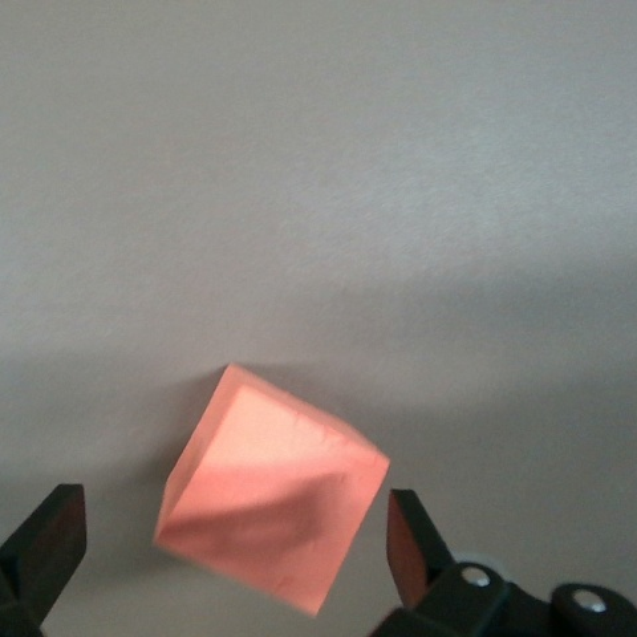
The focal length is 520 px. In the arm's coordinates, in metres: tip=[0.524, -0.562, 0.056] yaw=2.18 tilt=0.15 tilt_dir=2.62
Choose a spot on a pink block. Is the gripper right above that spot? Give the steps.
Pink block: pixel (272, 485)
Going straight down, the gripper lands at: (237, 518)
Error right in the image ~ 0.011 m
Error up in the image ~ 0.011 m
Image right, in the arm's axes = (cos(yaw), sin(yaw)) = (cos(2.18), sin(2.18)) = (-0.572, 0.820)
Image up, in the arm's axes = (-sin(yaw), cos(yaw)) = (-0.820, -0.572)
Move = error right * image right + error up * image up = 0.011 * (-0.572, 0.820) + 0.011 * (-0.820, -0.572) = (-0.015, 0.003) m
New position = tip + move = (0.524, -0.562) + (-0.015, 0.003) = (0.509, -0.559) m
Length of the move = sqrt((-0.015)**2 + 0.003**2) = 0.015 m
Lined up (within 0.02 m)? 0.015 < 0.02, so yes
